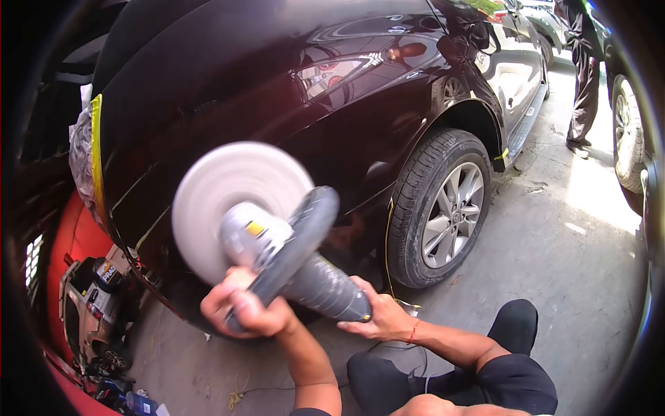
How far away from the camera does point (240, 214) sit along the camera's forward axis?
23.9 cm

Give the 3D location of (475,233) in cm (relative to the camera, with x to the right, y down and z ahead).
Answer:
(66.3, 9.9, 86.4)

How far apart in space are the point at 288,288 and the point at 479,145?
782mm

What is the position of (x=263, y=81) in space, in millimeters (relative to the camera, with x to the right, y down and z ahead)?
(-198, -350, 468)

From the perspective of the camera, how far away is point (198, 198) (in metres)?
0.26

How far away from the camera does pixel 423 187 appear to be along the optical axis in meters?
0.55

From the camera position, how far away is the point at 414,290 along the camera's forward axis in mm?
973

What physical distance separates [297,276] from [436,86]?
1.26 meters

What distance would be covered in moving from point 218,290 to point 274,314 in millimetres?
59

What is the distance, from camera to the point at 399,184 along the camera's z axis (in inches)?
23.07

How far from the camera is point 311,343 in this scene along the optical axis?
28.8cm

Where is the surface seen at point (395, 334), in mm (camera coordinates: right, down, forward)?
(100, 209, 314)

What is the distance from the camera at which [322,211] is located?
21.4cm

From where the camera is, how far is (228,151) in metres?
0.27

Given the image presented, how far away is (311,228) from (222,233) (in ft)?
0.40

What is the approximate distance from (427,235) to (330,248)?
33.2cm

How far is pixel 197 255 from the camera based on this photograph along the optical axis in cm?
26.9
